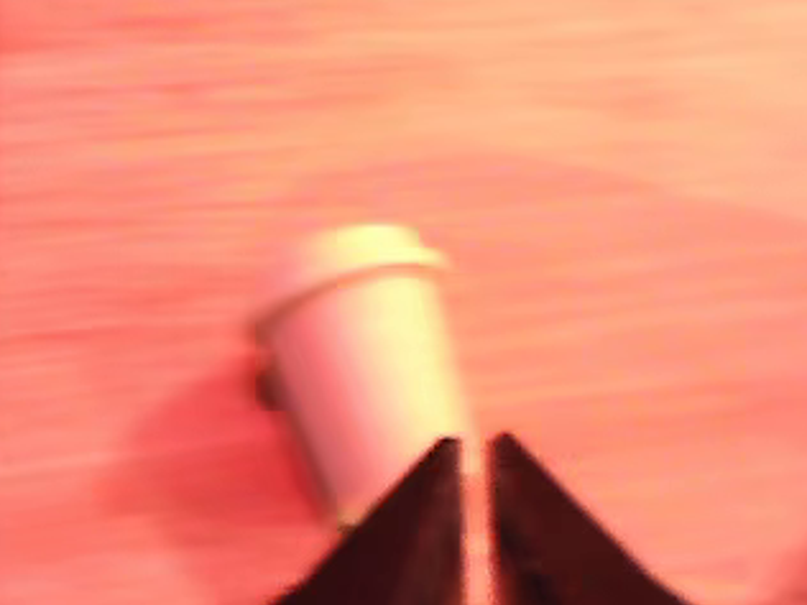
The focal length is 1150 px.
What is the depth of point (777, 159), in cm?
26.1
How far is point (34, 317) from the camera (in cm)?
21.5
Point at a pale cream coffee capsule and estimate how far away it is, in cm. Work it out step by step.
Position in the image: (348, 322)
Opposite edges: (283, 399), (448, 330)
Size in the image = √((448 - 283)² + (399 - 330)²) = 179 px
Real size ≈ 3.0 cm
Distance = focal length · real size / size in the image = 1150 · 3.0 / 179 = 19.3 cm
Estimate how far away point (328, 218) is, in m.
0.237
